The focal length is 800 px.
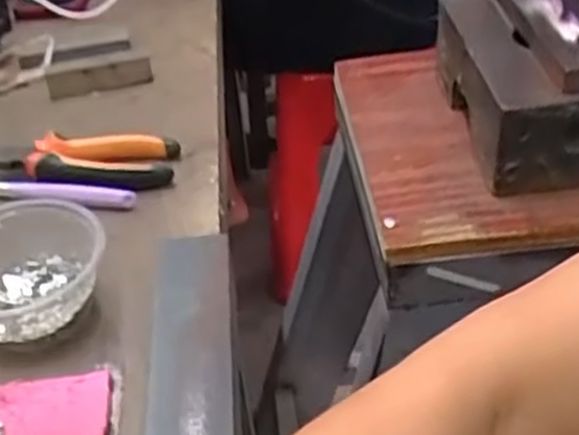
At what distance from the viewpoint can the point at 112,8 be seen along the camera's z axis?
885mm

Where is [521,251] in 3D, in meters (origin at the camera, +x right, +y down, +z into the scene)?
(0.174, 0.026, 0.608)

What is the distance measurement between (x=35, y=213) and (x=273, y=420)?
695 millimetres

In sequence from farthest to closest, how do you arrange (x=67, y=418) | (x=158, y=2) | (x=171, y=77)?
1. (x=158, y=2)
2. (x=171, y=77)
3. (x=67, y=418)

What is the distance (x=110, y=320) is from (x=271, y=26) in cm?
76.5

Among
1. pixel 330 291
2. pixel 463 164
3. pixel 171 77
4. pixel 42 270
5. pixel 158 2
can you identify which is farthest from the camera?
pixel 330 291

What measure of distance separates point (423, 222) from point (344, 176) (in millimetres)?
241

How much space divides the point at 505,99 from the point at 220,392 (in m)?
0.299

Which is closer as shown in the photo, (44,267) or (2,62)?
(44,267)

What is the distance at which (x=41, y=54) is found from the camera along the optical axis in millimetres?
805

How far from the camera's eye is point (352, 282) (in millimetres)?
1014

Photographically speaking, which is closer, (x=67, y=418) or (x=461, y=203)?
(x=67, y=418)

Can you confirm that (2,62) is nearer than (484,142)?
No

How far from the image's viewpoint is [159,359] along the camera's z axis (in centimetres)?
47.5

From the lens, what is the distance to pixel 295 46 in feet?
4.034

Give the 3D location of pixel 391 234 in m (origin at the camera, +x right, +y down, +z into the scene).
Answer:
(0.077, 0.013, 0.605)

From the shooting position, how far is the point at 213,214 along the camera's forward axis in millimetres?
587

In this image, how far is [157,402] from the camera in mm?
450

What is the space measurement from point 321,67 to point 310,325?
0.451m

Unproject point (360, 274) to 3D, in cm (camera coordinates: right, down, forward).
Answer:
(8.9, 7.2, 100.8)

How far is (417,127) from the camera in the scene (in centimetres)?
72.8

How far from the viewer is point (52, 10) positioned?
878 millimetres

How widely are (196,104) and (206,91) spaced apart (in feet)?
0.074
